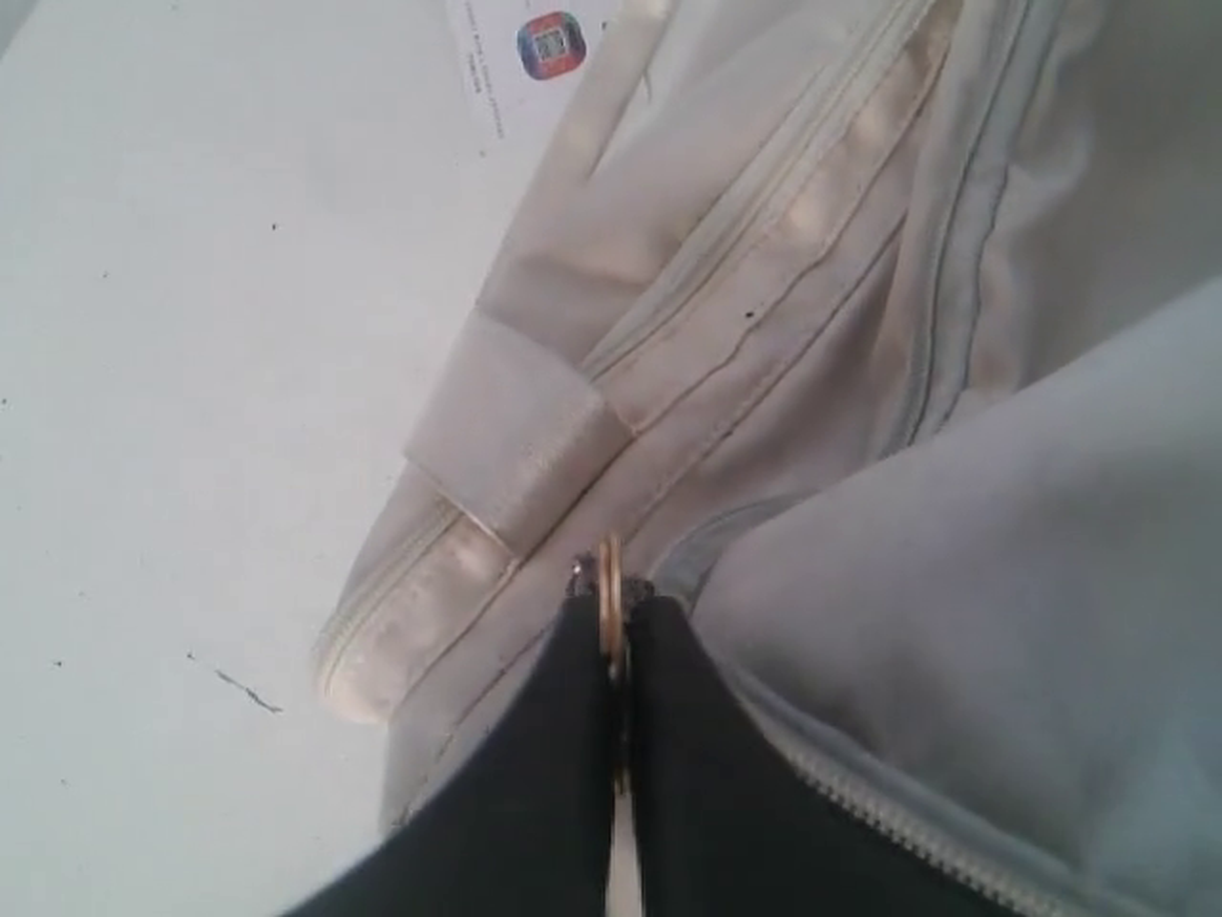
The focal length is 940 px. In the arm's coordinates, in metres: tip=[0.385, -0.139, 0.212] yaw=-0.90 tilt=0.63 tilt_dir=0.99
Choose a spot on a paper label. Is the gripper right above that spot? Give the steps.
Paper label: pixel (550, 42)
Spot straight below the gripper: (748, 653)
Gap right in the image: about -0.066 m
Gap up in the image: about 0.224 m
Image right, in the arm's axes = (cos(yaw), sin(yaw)) = (cos(-0.90), sin(-0.90)) = (0.622, -0.783)
Image up, in the arm's axes = (-sin(yaw), cos(yaw)) = (0.783, 0.622)
Move = gap right * image right + gap up * image up = -0.066 * (0.622, -0.783) + 0.224 * (0.783, 0.622) = (0.134, 0.191) m
New position = tip + move = (0.385, -0.139) + (0.134, 0.191) = (0.519, 0.052) m
Distance to move = sqrt(0.134^2 + 0.191^2) = 0.233 m
Lined up (within 0.02 m)? 0.233 >= 0.02, so no
